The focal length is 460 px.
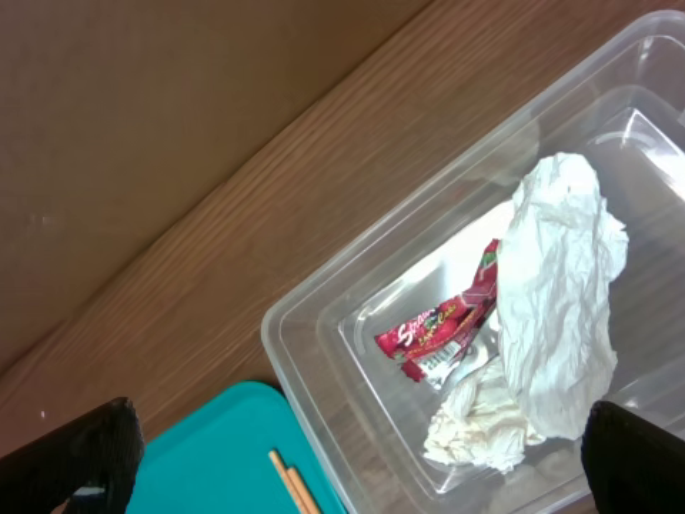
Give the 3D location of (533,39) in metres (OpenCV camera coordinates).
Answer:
(0.156, -0.178, 0.370)

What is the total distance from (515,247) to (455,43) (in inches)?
7.98

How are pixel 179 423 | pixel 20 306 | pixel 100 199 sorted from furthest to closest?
pixel 20 306
pixel 179 423
pixel 100 199

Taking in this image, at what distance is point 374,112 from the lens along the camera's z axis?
0.42 m

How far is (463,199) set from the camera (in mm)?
356

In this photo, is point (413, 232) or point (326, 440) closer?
point (326, 440)

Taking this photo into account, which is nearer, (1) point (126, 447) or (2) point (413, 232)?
(1) point (126, 447)

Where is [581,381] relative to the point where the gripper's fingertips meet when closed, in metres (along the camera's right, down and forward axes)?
(0.145, 0.043, 0.185)

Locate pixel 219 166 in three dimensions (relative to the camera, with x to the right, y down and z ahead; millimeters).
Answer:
(-120, -89, 458)

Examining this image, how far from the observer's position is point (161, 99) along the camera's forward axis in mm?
356

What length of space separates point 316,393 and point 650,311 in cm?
23.8

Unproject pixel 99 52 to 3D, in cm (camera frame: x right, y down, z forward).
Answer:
(-15.6, -13.2, 30.1)

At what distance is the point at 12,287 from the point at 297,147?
0.31 m

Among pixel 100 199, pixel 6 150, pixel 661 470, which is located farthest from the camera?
pixel 100 199

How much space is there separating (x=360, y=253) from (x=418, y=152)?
141 millimetres

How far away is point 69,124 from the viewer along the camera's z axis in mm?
335

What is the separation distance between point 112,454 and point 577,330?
0.27m

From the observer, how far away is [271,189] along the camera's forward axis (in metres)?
0.46

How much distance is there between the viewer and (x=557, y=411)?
0.932 feet

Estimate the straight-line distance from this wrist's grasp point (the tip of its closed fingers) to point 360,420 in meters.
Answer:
0.31

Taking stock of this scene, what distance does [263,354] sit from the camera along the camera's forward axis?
438mm

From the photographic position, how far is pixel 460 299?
32.5 centimetres

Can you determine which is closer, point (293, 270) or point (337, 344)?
point (337, 344)

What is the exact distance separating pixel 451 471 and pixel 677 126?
0.30 metres

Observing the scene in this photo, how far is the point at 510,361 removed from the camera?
314 mm

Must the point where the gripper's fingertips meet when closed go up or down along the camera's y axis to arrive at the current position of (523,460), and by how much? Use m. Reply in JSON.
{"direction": "down", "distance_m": 0.112}

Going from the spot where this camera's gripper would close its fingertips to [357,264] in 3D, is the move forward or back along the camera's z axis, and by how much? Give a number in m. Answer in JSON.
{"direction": "forward", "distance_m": 0.230}
